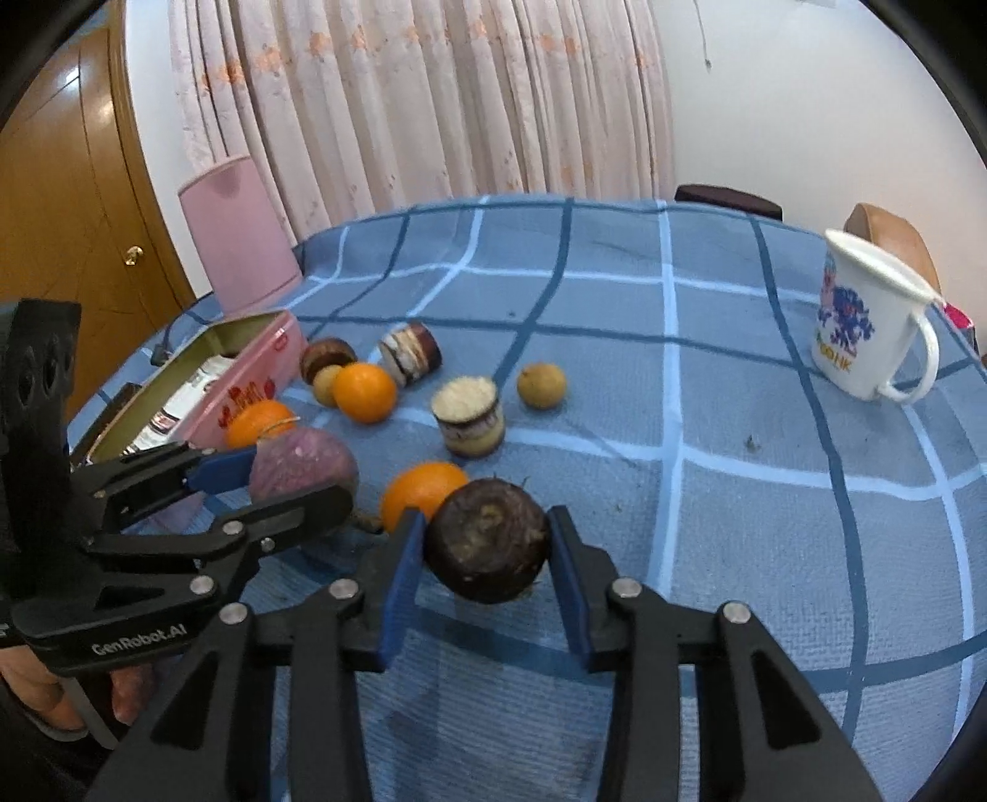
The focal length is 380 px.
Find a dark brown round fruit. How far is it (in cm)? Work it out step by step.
Position in the image: (488, 535)
Edges: (442, 504), (535, 577)
Size in the image = sqrt((535 - 442)**2 + (577 - 504)**2) = 118 px
True size ~ 3.6 cm
Depth = focal length * true size / size in the image = 380 * 3.6 / 118 = 11.6 cm
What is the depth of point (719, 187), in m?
1.531
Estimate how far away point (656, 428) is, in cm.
17.9
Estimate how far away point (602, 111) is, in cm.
138.0
